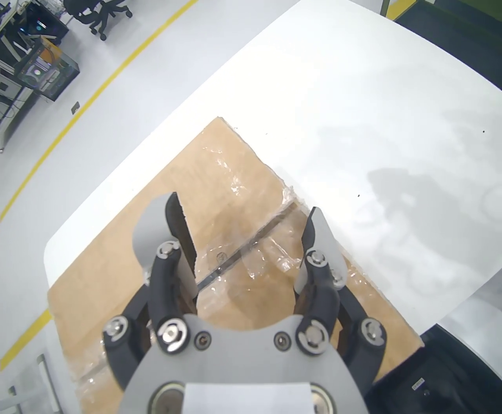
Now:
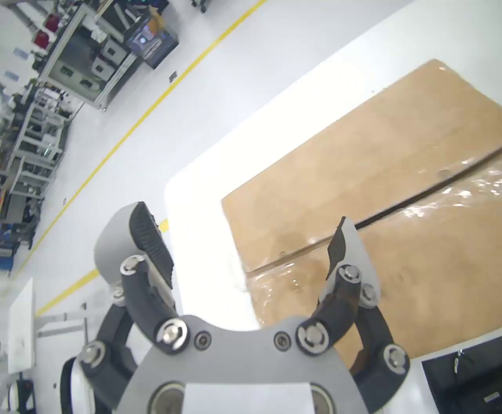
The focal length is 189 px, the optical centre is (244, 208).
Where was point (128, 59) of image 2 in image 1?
[23, 93]
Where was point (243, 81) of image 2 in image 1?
[151, 109]
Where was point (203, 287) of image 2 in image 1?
hidden
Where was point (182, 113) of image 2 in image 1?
[89, 147]
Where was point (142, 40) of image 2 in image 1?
[37, 71]
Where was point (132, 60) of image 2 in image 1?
[28, 94]
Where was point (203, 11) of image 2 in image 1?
[103, 38]
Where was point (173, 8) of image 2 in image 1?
[74, 34]
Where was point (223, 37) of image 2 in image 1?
[126, 64]
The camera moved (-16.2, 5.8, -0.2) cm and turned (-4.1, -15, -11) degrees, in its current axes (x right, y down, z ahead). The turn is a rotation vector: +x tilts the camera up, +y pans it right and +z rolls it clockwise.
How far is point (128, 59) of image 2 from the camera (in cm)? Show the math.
Same point in image 1: (23, 93)
Lens distortion: too large to triangulate
Depth by eye: about 236.9 cm
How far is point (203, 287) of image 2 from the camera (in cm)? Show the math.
Same point in image 1: hidden, so can't triangulate
Depth by eye: about 47.5 cm
